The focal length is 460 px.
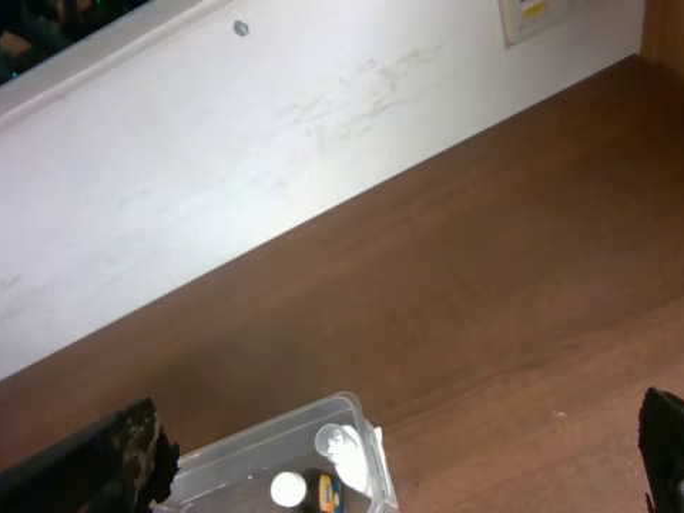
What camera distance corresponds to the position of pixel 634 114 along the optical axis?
681 mm

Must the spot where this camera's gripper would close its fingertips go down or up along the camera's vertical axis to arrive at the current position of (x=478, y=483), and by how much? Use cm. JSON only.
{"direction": "down", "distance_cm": 21.0}

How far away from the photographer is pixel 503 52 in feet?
2.27

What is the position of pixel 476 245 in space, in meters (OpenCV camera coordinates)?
(0.197, -0.016, 0.660)

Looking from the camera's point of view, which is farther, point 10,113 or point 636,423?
point 10,113

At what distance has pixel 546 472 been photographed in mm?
465

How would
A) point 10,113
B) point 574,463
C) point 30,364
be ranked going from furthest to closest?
point 30,364, point 10,113, point 574,463

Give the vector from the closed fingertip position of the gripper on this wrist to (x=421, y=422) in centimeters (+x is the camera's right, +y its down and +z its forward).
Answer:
(8.8, 16.5, 45.4)

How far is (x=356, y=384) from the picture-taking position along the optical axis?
0.61 m

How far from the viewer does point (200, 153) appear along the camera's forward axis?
69.0 cm

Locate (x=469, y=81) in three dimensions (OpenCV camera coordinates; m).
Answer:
(0.203, -0.277, 0.716)

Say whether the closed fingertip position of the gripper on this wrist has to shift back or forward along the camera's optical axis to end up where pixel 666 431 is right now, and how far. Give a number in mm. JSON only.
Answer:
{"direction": "back", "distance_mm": 19}

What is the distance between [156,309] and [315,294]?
32.0cm

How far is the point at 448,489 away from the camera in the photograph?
49.5 cm

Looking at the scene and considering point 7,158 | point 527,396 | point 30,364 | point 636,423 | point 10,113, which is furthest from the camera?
point 30,364

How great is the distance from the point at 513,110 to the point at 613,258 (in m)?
0.34

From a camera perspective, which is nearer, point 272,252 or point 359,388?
point 359,388

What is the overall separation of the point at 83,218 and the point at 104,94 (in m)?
0.21

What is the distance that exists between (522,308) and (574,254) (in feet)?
0.35

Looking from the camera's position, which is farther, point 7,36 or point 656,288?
point 7,36

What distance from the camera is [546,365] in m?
0.53

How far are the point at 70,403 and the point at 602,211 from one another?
88.7 centimetres

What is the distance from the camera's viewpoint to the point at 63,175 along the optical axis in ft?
2.18

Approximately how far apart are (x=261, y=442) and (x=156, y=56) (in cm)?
48.2

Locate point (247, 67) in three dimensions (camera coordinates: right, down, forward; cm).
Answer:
(-12.4, -24.9, 62.0)

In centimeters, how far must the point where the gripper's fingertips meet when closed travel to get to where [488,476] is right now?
46.5

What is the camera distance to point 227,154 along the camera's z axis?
0.70 m
